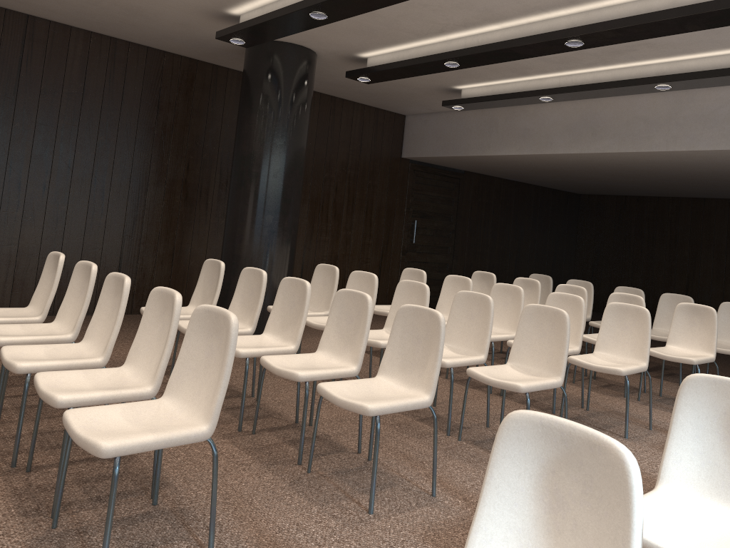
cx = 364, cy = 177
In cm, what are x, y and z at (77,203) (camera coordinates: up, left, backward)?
(-28, 318, -691)

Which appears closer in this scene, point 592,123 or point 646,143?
point 646,143

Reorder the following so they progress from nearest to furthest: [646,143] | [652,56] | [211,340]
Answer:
[211,340]
[652,56]
[646,143]

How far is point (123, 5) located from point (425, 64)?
2939 millimetres

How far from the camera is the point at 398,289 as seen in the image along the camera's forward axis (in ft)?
17.0

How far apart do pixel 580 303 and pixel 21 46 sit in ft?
19.9

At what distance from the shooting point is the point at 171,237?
762cm

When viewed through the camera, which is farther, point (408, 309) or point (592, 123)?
point (592, 123)

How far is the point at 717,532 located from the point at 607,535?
3.13 ft

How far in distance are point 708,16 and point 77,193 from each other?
20.5 feet

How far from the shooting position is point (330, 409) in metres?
4.40

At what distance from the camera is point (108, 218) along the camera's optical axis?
7128 millimetres

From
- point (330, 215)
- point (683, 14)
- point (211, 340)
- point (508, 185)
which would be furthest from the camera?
point (508, 185)

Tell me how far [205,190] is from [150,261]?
1.09 meters

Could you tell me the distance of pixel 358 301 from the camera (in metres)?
3.88

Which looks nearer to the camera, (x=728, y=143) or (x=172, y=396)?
(x=172, y=396)

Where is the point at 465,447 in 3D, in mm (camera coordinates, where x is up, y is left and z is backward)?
(-1677, -622, -3880)

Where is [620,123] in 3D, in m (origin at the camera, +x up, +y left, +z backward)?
(0.64, -3.02, -7.38)

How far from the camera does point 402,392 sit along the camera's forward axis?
328 cm

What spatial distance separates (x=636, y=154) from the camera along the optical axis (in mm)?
7374

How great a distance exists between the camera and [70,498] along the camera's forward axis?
8.92 feet

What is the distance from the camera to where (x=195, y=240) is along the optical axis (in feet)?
25.7

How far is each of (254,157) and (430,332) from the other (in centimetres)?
367
